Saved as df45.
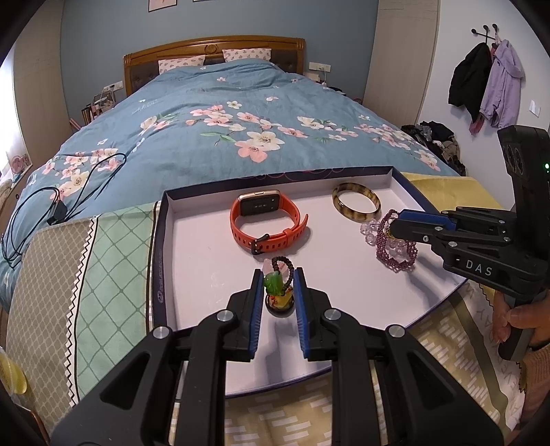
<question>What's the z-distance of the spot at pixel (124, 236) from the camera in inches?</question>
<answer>Estimated at 7.2 in.</answer>
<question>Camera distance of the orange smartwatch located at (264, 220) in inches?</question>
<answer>Its depth is about 8.4 in.</answer>
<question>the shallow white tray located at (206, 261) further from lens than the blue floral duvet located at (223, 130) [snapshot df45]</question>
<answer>no</answer>
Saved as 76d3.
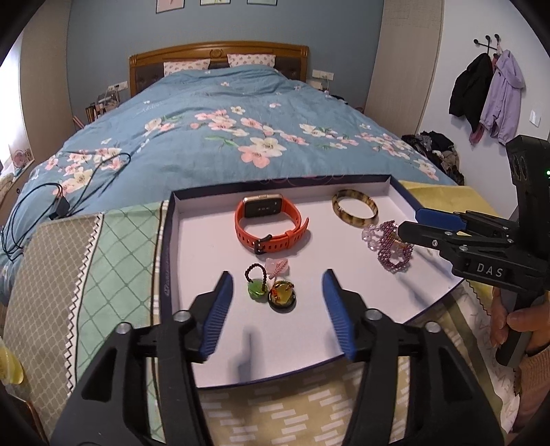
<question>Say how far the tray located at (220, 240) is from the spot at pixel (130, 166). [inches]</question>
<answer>I'd say 14.7 in.</answer>
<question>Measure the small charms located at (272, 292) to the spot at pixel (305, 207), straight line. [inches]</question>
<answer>Close to 4.7 in.</answer>
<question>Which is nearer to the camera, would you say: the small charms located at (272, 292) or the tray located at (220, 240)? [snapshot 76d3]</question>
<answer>The small charms.</answer>
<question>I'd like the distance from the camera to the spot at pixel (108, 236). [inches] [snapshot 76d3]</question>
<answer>That's 7.2 in.</answer>
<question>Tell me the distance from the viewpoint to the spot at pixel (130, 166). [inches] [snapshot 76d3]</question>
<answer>Depth: 15.4 in.</answer>
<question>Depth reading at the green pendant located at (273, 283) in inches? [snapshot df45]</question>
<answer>Its depth is about 4.6 in.</answer>
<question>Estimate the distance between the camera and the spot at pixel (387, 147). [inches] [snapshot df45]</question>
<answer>Approximately 24.0 in.</answer>
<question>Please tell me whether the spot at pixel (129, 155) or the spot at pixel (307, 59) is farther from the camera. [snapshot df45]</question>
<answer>I think the spot at pixel (307, 59).</answer>
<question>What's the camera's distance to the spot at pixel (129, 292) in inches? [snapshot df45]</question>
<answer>That's 5.6 in.</answer>
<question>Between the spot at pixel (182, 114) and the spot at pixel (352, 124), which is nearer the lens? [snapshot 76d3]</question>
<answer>Pretty sure it's the spot at pixel (182, 114).</answer>
